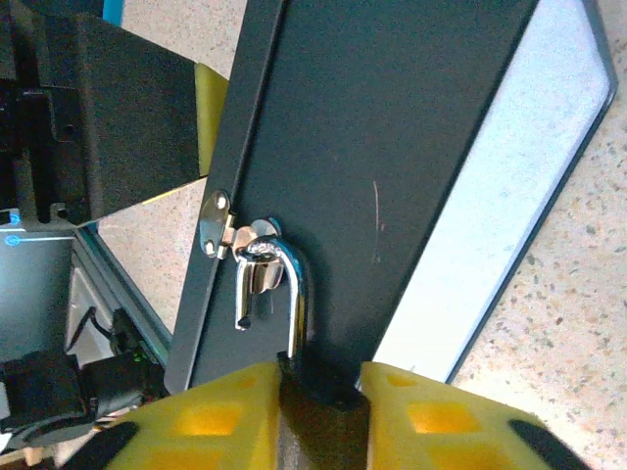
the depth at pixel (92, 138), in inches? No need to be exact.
4 inches.

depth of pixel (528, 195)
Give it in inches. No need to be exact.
7 inches.

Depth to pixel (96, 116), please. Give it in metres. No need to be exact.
0.11 metres.

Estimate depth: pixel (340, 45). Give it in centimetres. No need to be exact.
9 centimetres.

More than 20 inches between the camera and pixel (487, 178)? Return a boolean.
False

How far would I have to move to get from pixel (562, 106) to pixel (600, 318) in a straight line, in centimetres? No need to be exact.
9 centimetres.

